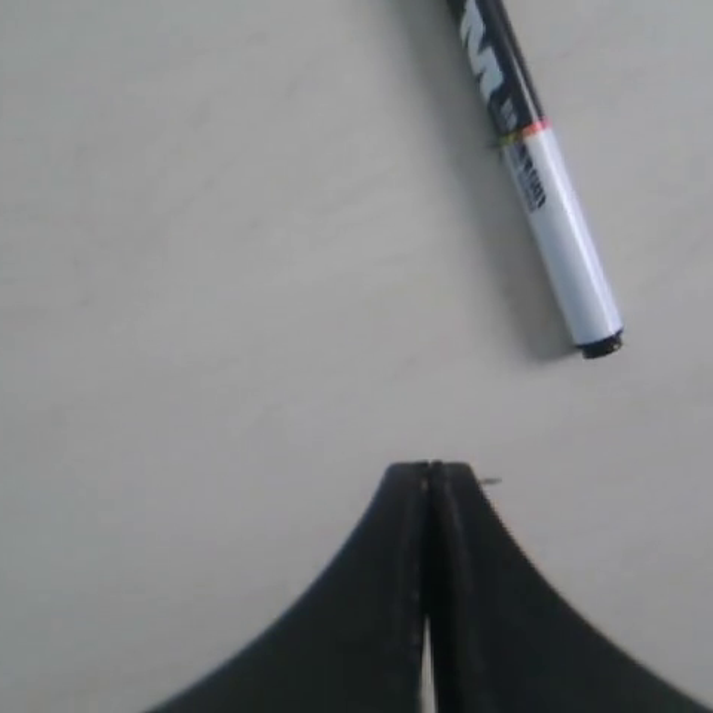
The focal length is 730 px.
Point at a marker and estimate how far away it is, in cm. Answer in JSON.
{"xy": [538, 184], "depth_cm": 22.1}
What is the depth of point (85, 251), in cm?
22.0
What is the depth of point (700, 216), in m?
0.237
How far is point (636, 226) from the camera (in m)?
0.236
